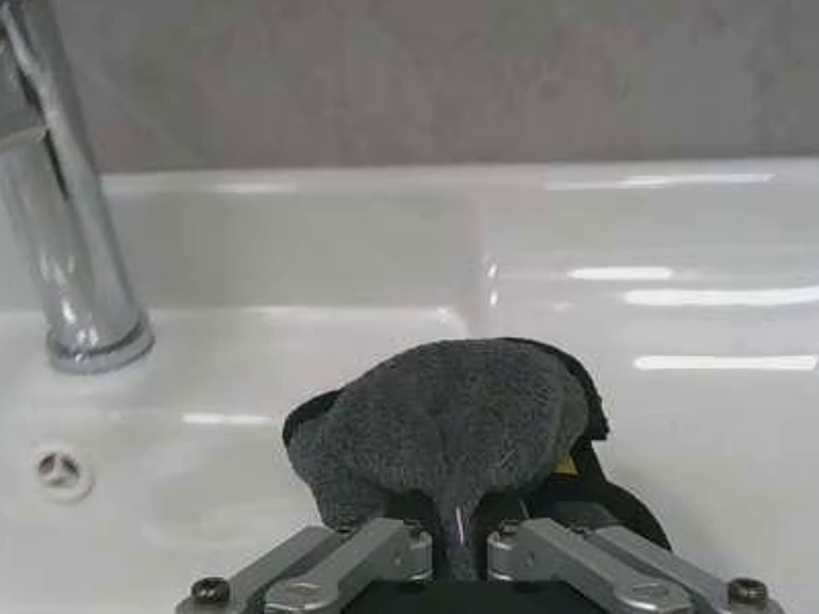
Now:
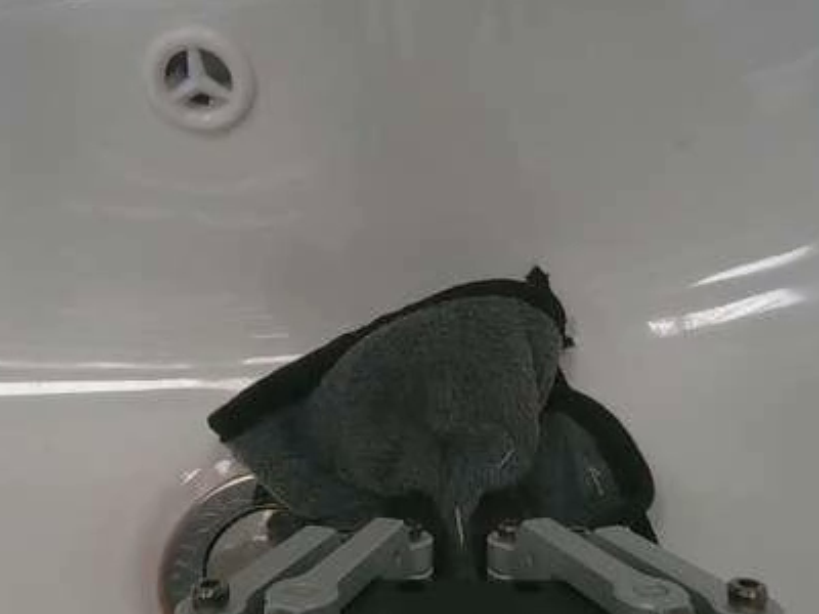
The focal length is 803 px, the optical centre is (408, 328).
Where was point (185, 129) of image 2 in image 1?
[51, 495]
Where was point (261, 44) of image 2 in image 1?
[103, 453]
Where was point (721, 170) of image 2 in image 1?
hidden
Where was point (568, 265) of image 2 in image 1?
hidden
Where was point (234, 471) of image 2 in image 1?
out of view
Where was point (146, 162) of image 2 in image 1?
[24, 512]
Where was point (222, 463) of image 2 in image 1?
out of view
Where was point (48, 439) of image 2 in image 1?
out of view
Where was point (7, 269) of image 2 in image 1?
out of view
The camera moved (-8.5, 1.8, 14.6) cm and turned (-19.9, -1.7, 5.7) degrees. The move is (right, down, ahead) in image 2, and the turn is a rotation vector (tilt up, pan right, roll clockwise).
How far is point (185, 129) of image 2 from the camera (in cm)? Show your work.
Match in image 1: (51, 495)
Lens distortion: small
Corrected for the turn = (51, 495) rotated by (19.9, 1.7, -5.7) degrees = (89, 246)
Disparity in y = 246 - 129 = 117 px
Pixels from centre = 246 - 328 = -82 px
Depth = (focal length * move down - pixels from centre * move ahead) / disparity = (803 * 1.8 - (-82) * 14.6) / 117 = (1445.4 - (-1197.2)) / 117 = 2642.6 / 117 = 22.6 cm
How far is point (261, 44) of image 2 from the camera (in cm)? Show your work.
Match in image 1: (103, 453)
Lens distortion: small
Corrected for the turn = (103, 453) rotated by (19.9, 1.7, -5.7) degrees = (130, 200)
Disparity in y = 200 - 44 = 156 px
Pixels from centre = 200 - 328 = -128 px
Depth = (focal length * move down - pixels from centre * move ahead) / disparity = (803 * 1.8 - (-128) * 14.6) / 156 = (1445.4 - (-1868.8)) / 156 = 3314.2 / 156 = 21.2 cm
